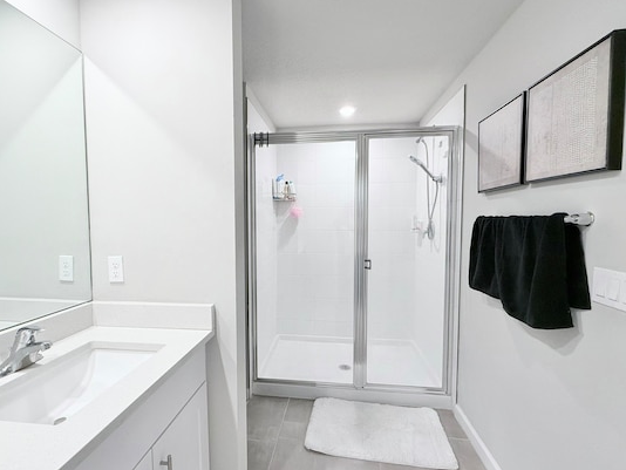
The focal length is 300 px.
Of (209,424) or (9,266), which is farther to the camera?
(209,424)

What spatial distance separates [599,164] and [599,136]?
9 centimetres

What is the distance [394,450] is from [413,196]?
1920 millimetres

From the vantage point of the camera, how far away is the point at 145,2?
131 cm

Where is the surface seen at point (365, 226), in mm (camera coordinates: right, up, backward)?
(421, 67, -2540)

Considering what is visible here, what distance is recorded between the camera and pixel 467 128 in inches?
85.8

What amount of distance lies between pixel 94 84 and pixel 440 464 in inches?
107

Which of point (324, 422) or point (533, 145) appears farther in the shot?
point (324, 422)

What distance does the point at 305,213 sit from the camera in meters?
2.97

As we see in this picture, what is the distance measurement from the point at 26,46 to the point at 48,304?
3.43ft

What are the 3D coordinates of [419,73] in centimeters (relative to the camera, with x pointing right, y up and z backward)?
(76, 117, -225)

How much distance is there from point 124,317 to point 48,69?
3.66 feet

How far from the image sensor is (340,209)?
2.78 m

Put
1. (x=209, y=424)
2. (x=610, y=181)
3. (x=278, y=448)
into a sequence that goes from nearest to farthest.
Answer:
1. (x=610, y=181)
2. (x=209, y=424)
3. (x=278, y=448)

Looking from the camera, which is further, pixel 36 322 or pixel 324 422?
pixel 324 422

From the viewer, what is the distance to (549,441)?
1.33 metres

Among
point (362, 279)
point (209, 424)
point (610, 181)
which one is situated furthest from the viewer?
point (362, 279)

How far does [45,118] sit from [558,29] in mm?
2172

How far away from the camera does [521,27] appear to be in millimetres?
1558

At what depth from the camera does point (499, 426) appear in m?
1.71

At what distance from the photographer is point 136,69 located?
133 cm

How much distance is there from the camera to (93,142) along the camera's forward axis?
4.46ft

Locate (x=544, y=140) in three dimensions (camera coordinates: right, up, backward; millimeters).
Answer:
(975, 402, -1346)
